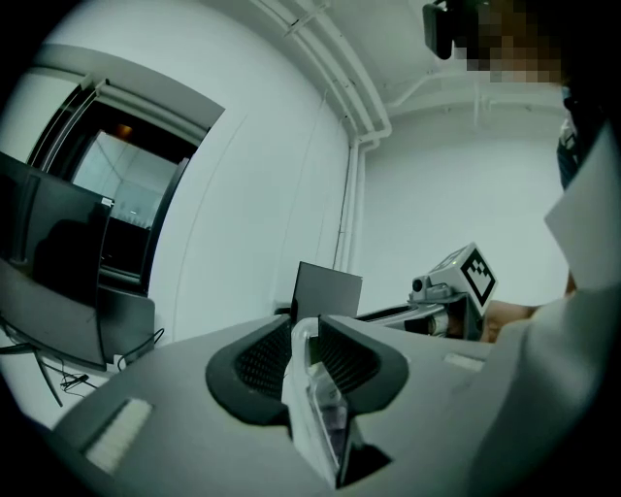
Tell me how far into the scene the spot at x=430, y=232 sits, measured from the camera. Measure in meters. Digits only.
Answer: 1.03
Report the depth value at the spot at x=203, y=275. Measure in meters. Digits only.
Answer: 0.47
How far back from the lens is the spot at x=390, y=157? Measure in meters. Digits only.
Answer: 1.41
